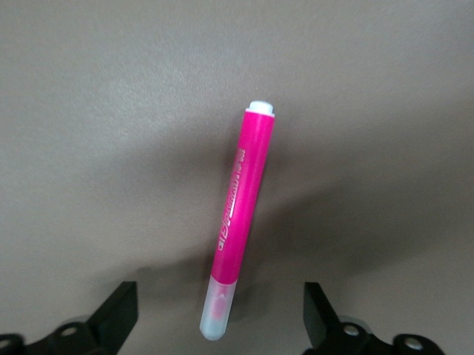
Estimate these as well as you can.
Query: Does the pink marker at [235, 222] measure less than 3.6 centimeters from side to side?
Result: yes
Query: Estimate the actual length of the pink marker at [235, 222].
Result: It's 13.5 centimeters long.
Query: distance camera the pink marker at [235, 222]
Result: 14.4 centimeters.
